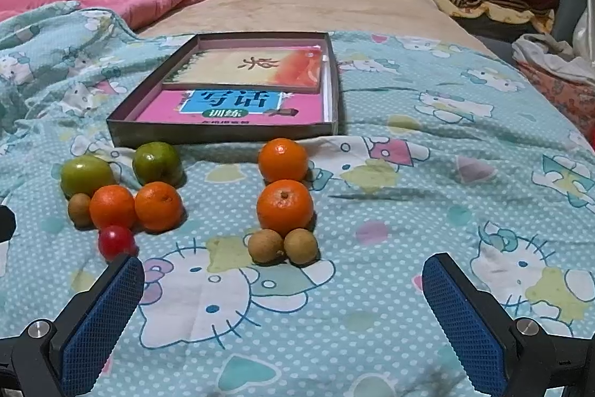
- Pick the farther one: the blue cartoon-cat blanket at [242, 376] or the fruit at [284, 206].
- The fruit
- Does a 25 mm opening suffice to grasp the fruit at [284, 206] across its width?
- No
